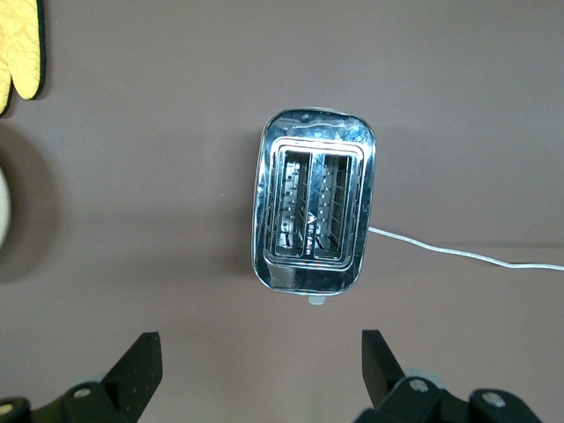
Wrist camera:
Work out how far the point at <174, 111> is from the camera's viewpoint.
601 mm

Work out how far the point at <19, 293> is from the camera's viewpoint.
632 mm

Work out how far the point at <418, 186> is from the camera's viewpoint.
625 mm

Work out how far the point at <290, 192> is from the camera's viewpoint.
539 mm

Work out how far the point at <385, 181> is from the camera's viewpoint.
623 mm

Work out how far the point at <350, 105> is from the camera's viewpoint.
605 mm

